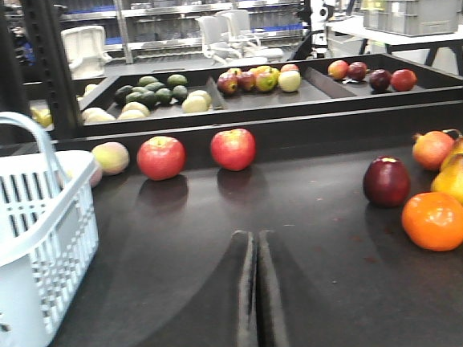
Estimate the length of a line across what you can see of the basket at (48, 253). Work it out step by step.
Real size ≈ 22.7 cm
Opposite edges: (48, 138), (48, 344)
Size in pixels = 344 - 138 = 206 px
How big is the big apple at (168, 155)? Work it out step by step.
Real size ≈ 10.0 cm
Opposite edges: (137, 163), (185, 151)
Size in pixels = sqrt((185 - 137)^2 + (163 - 151)^2) = 49 px
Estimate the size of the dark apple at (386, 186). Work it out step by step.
Real size ≈ 8.4 cm
Opposite edges: (386, 156), (386, 206)
Size in pixels = 206 - 156 = 50 px
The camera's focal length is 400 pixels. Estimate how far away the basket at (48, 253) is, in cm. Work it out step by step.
Distance = focal length * real size / size in pixels = 400 * 22.7 / 206 = 44.1 cm
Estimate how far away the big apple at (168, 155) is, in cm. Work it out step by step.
Distance = focal length * real size / size in pixels = 400 * 10.0 / 49 = 81.6 cm
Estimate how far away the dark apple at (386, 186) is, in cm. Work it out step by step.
Distance = focal length * real size / size in pixels = 400 * 8.4 / 50 = 67.2 cm
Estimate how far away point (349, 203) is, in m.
0.697
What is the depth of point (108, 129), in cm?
102.9
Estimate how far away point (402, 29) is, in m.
2.241
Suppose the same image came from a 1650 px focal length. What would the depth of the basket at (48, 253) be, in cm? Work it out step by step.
Distance = focal length * real size / size in pixels = 1650 * 22.7 / 206 = 181.8 cm
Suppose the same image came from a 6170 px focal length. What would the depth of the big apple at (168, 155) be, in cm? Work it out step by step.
Distance = focal length * real size / size in pixels = 6170 * 10.0 / 49 = 1259.2 cm
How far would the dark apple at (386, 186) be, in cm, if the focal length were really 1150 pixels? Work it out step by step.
Distance = focal length * real size / size in pixels = 1150 * 8.4 / 50 = 193.2 cm
